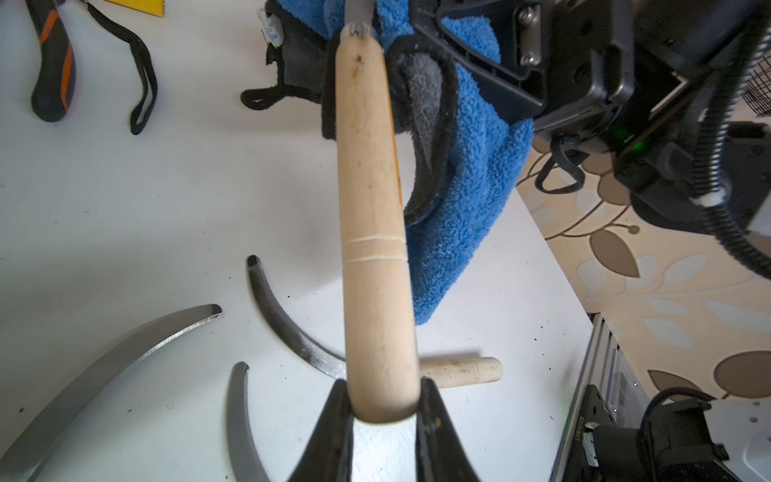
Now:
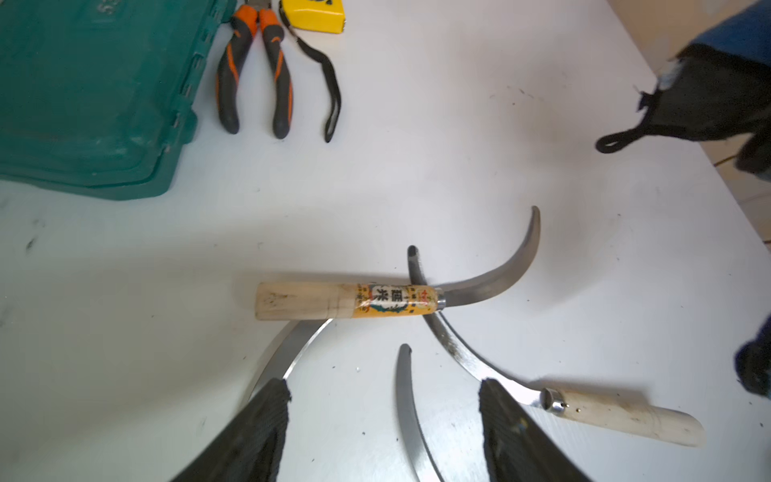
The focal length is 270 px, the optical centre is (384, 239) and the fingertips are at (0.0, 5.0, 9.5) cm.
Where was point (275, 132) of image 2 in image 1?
[36, 111]
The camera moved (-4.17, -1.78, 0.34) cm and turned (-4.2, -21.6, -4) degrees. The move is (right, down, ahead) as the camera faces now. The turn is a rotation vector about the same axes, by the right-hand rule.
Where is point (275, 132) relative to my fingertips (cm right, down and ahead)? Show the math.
In image 1: (36, 111)
Lens distortion: small
With the camera's turn undone = (36, 111) rotated by (4.2, 21.6, 4) degrees = (225, 113)
Parallax in x = 225 - 275 = -50 px
Pixels from centre = 225 - 384 = -159 px
Depth = (focal length * move right - pixels from centre * move ahead) / parallax = (270 * (-4.17) - (-159) * 0.34) / (-50) = (-1125.9 - (-54.06)) / (-50) = -1071.84 / (-50) = 21.4 cm
Right of the camera ≈ -8.6 cm
Down from the camera ≈ -8.0 cm
From the fingertips = (right, down, depth) - fingertips = (-8.6, -8.0, 21.4) - (0.0, 5.0, 9.5) = (-8.6, -13.0, 11.9) cm
Between the fingers? no
